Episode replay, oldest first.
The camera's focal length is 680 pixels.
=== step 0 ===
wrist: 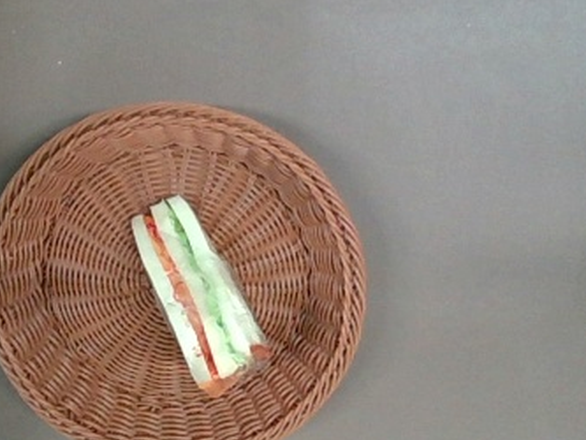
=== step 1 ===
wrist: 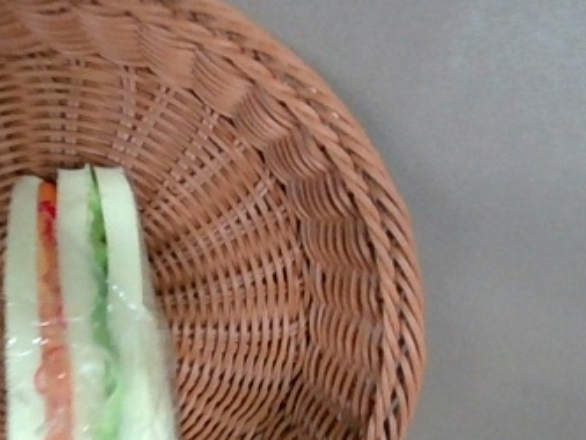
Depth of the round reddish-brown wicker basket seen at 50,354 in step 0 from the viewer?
21.3 inches
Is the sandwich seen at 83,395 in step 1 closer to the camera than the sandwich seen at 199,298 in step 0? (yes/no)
Yes
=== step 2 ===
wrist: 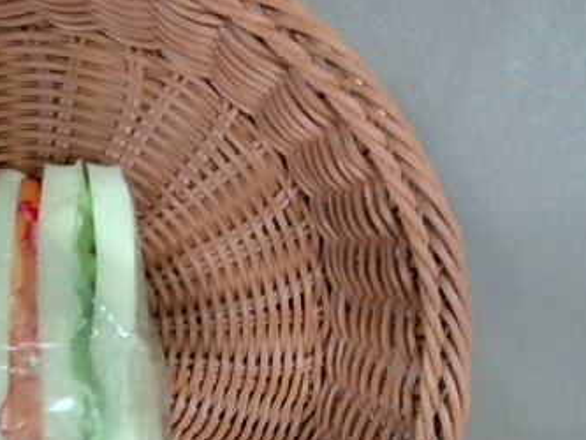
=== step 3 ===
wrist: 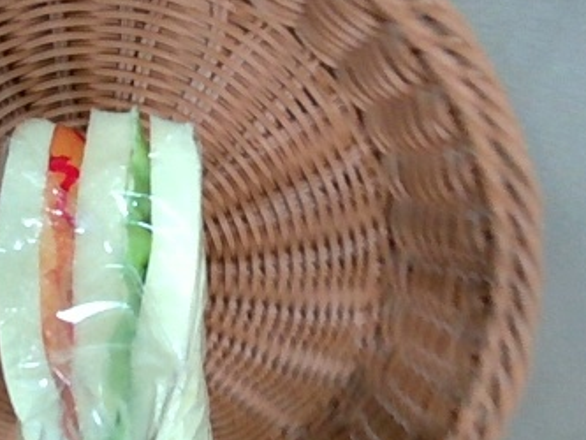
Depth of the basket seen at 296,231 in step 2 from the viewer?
9.8 inches
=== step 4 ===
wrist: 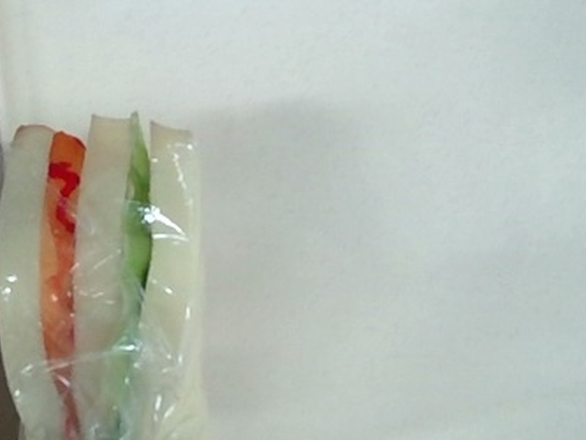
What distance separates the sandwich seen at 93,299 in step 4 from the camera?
5.2 inches
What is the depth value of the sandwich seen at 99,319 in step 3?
5.5 inches
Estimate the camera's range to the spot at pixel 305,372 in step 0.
21.7 inches
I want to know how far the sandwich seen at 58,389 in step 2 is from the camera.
7.1 inches
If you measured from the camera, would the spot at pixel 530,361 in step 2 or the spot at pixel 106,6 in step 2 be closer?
The spot at pixel 106,6 in step 2
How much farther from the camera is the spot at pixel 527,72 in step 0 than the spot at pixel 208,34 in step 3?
12.7 inches
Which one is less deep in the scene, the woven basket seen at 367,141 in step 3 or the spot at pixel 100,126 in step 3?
The spot at pixel 100,126 in step 3
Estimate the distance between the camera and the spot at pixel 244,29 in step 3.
9.3 inches
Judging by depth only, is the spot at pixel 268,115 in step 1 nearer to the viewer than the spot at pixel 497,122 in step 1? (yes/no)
Yes
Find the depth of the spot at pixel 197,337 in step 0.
17.9 inches
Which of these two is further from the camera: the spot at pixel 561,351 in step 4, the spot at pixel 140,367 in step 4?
The spot at pixel 561,351 in step 4
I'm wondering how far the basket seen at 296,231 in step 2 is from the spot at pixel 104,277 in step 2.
3.0 inches
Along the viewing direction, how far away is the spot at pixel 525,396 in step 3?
11.9 inches
